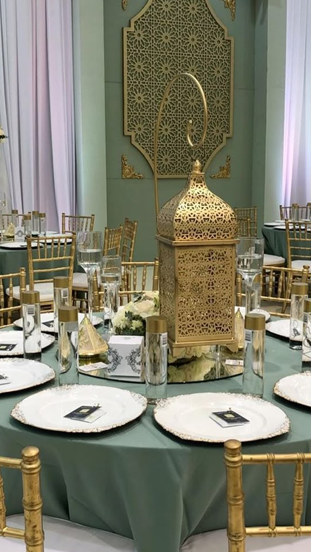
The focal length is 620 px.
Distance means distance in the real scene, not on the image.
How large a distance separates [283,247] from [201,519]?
4.61 metres

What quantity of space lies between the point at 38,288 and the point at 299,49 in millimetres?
5684

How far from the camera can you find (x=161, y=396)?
1.66 metres

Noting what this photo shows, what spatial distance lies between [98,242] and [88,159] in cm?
454

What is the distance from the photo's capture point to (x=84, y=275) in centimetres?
510

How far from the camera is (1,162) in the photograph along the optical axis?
7.00 meters

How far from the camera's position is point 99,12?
6763mm

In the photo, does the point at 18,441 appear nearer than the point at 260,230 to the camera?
Yes

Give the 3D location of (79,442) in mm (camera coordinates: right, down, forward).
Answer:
(-175, 386, 1425)

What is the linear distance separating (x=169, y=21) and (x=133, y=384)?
6.38 metres

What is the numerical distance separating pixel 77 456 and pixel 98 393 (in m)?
0.27

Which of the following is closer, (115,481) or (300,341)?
(115,481)

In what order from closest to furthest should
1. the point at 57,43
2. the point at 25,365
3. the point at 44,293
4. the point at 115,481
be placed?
the point at 115,481 < the point at 25,365 < the point at 44,293 < the point at 57,43

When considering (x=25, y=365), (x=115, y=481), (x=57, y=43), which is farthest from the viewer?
(x=57, y=43)

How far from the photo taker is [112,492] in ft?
4.73

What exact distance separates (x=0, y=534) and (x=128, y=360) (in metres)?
0.81

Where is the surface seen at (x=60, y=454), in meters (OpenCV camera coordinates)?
(-0.22, 0.42, 1.45)

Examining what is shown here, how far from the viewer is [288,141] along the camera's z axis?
8.66 m

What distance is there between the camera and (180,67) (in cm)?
740

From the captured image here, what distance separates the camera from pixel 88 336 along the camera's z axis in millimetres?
2069

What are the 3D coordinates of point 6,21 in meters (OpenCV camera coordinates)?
(-1.62, -2.77, 6.76)

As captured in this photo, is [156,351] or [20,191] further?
[20,191]

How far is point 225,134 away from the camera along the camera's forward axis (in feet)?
25.4
